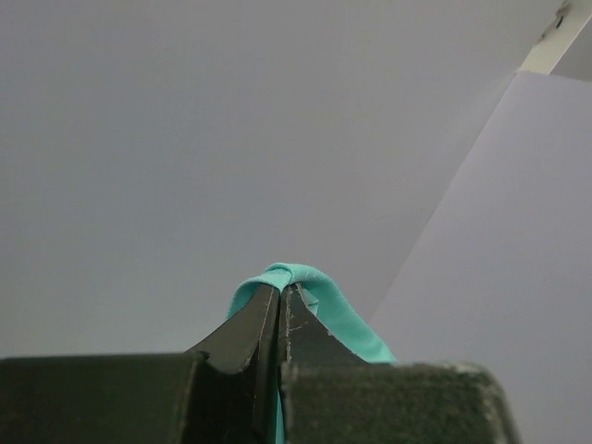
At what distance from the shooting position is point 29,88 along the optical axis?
349 millimetres

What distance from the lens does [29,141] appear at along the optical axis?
370mm

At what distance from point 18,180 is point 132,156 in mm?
117

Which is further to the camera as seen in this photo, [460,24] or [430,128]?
[430,128]

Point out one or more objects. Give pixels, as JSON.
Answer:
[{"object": "teal t-shirt", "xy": [319, 301]}]

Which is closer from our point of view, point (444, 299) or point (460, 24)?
point (460, 24)

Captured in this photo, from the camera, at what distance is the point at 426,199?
84.2cm

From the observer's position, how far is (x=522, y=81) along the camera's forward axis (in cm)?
75.8

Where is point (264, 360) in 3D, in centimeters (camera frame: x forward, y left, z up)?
(6.9, 0.7, -2.6)

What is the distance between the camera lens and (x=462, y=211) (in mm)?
839

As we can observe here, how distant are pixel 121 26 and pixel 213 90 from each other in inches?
4.56

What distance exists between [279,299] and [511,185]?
79.5 centimetres

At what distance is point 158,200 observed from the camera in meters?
0.481

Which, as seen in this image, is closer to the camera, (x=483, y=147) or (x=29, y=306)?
(x=29, y=306)

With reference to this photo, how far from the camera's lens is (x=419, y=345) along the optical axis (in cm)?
90.3

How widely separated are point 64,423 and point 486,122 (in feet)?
3.065

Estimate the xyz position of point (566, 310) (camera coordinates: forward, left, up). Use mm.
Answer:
(679, -504, -163)

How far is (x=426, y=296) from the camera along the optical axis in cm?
89.9
